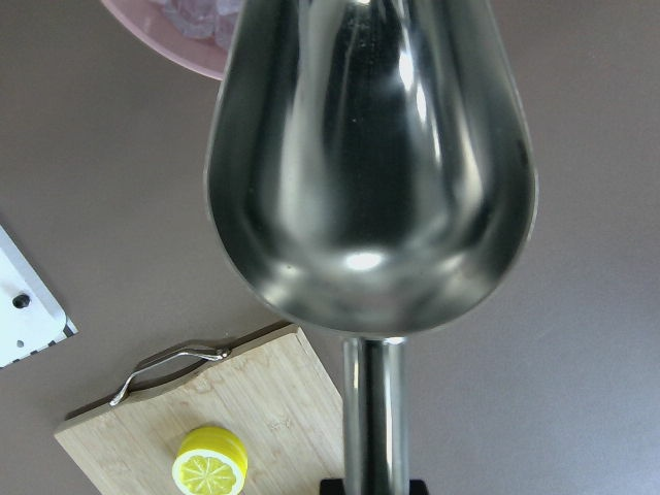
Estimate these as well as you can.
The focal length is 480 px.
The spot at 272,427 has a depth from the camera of 39.5 centimetres.
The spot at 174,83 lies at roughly 32.4 centimetres from the camera.
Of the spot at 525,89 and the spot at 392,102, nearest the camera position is the spot at 392,102.
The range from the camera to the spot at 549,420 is 40.0 centimetres.
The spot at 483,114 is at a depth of 13.8 centimetres.
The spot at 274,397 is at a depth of 38.5 centimetres.
